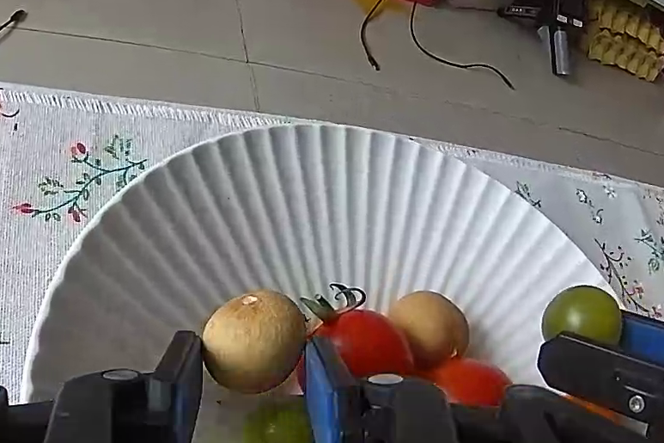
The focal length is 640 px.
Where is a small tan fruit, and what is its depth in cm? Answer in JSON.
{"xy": [253, 336], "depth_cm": 14.8}
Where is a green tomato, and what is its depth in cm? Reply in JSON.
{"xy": [587, 313], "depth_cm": 17.8}
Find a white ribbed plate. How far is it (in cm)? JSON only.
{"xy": [292, 208], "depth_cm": 21.1}
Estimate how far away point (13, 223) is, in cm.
20.9
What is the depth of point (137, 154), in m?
0.246
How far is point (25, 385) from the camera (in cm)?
13.4
